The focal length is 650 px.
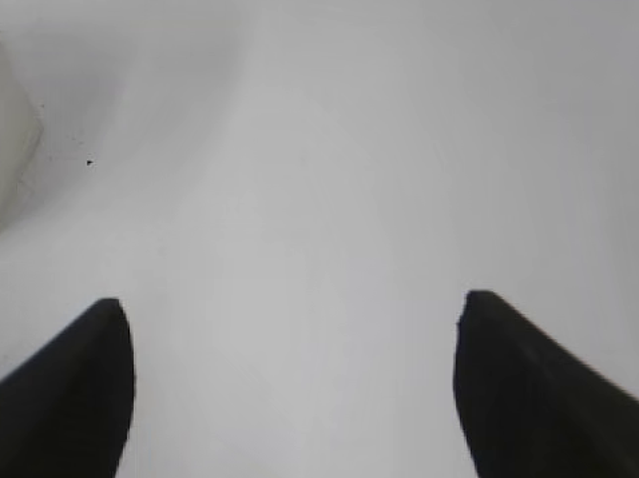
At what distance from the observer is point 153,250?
1.254ft

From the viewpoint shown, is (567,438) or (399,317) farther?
(399,317)

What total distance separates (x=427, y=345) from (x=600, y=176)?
0.546ft

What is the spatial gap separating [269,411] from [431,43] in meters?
0.297

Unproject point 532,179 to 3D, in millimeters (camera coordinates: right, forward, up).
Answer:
(134, 416, 38)

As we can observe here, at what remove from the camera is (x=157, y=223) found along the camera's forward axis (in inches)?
15.47

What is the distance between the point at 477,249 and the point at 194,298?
0.544 feet

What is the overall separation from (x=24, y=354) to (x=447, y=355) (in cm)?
22.2

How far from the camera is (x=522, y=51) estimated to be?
48.0 cm

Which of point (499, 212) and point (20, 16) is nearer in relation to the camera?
point (499, 212)

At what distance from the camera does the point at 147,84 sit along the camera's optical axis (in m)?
0.456

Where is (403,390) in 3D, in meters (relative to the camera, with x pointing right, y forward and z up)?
(0.042, 0.340, -0.077)

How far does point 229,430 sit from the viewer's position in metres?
0.327

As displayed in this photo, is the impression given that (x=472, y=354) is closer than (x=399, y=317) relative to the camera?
Yes

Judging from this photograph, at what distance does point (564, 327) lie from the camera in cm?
36.1

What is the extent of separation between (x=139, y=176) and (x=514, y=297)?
237 millimetres

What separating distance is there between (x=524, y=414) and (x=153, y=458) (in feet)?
0.863

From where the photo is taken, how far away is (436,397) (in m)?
0.338

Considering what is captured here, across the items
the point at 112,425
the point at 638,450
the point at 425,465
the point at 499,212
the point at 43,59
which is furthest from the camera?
the point at 43,59

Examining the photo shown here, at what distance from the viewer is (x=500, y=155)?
426 mm

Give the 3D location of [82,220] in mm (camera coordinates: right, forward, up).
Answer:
(-143, 393, 11)

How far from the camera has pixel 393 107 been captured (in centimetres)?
44.8

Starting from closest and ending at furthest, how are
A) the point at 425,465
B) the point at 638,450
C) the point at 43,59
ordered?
the point at 638,450, the point at 425,465, the point at 43,59
